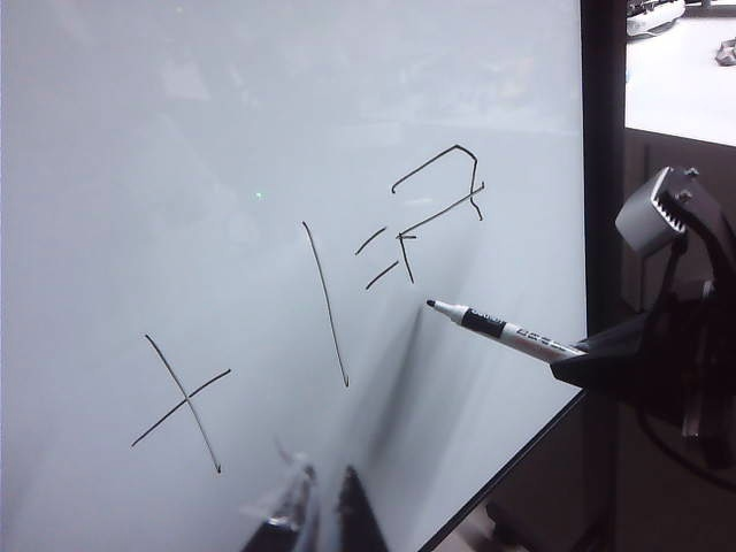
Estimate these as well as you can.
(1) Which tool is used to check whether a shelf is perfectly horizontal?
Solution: A spirit level
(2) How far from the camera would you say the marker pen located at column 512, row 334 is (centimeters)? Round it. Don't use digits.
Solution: thirty-four centimetres
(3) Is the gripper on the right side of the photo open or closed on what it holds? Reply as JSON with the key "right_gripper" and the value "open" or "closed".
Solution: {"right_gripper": "closed"}
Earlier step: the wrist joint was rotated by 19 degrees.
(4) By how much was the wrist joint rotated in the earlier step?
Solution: The wrist joint was rotated by 19 degrees.
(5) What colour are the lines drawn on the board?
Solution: Black
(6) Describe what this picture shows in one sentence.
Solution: A robot arm on the right holds a marker near a whiteboard with hand-drawn lines and symbols on it, while the blurry tips of another gripper show at the bottom edge.
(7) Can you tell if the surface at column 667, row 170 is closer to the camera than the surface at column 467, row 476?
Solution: yes
